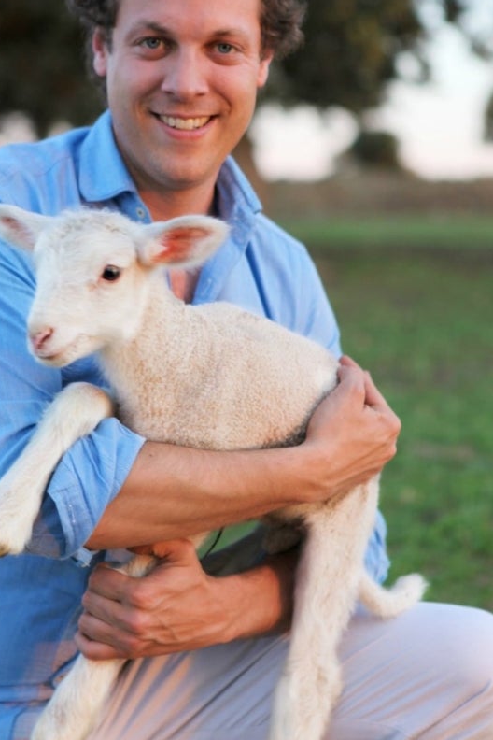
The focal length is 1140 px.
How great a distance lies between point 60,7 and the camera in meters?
14.3

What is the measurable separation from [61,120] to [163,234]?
2375 centimetres

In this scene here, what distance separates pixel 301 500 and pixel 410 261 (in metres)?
15.4

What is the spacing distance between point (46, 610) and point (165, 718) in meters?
0.39

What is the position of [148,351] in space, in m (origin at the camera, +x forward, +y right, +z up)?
(2.26, -0.19, 0.04)

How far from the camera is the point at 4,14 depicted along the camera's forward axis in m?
14.5

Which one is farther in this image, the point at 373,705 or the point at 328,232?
the point at 328,232

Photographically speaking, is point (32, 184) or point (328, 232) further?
point (328, 232)

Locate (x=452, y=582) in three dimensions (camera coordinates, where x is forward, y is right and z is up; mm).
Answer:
(4755, 845, -871)

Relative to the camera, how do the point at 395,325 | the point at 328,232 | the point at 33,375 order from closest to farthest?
the point at 33,375
the point at 395,325
the point at 328,232

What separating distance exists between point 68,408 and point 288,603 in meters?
0.76

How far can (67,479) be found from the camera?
2003 millimetres

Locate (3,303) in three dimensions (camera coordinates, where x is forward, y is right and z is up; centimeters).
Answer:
(216, -46, 13)

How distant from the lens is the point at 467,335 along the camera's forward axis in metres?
11.5

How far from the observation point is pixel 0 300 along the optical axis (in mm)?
2161

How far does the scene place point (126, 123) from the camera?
8.55ft

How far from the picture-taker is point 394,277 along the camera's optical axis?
15.7 metres

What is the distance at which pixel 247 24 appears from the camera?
2627 millimetres

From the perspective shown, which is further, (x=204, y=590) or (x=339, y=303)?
(x=339, y=303)

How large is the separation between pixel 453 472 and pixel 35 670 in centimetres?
437

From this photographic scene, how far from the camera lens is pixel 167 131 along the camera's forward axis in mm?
2583

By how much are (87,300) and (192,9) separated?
2.71ft

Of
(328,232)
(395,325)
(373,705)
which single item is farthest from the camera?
(328,232)
